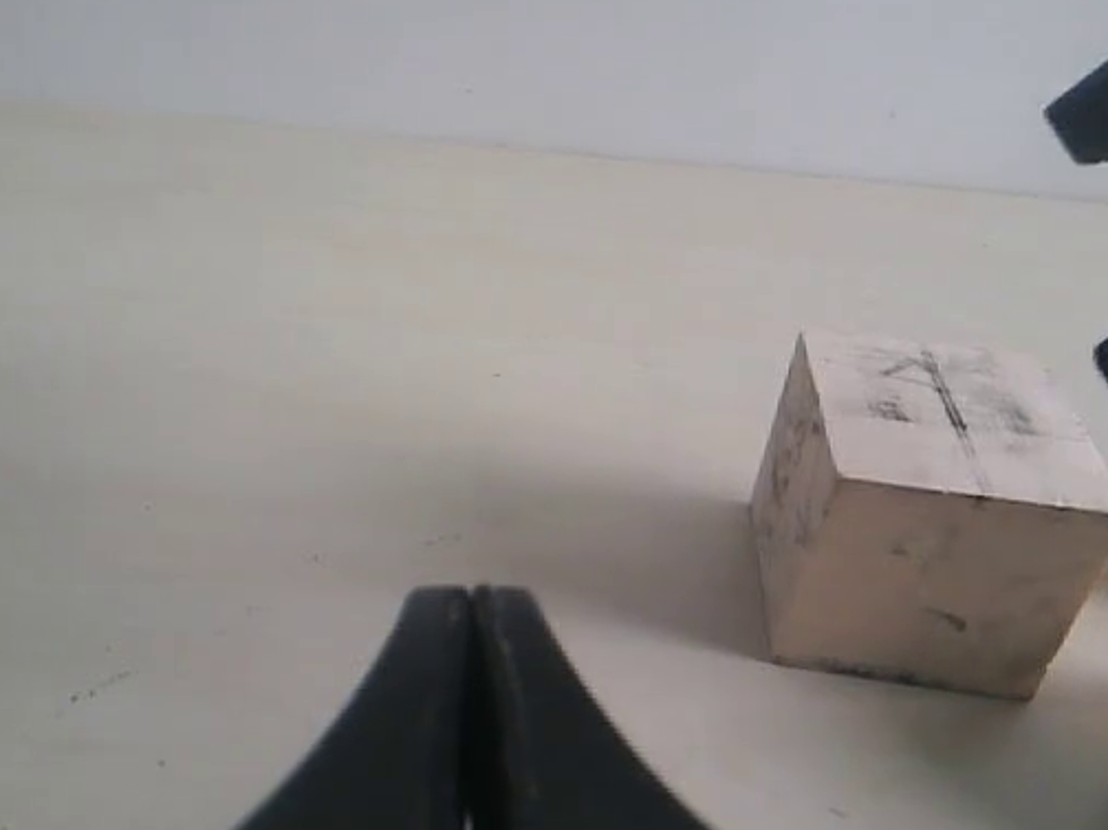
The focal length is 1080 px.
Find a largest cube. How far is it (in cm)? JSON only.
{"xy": [926, 518], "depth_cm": 29.9}
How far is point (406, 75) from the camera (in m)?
0.652
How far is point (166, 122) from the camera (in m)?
0.670
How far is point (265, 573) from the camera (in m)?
0.360
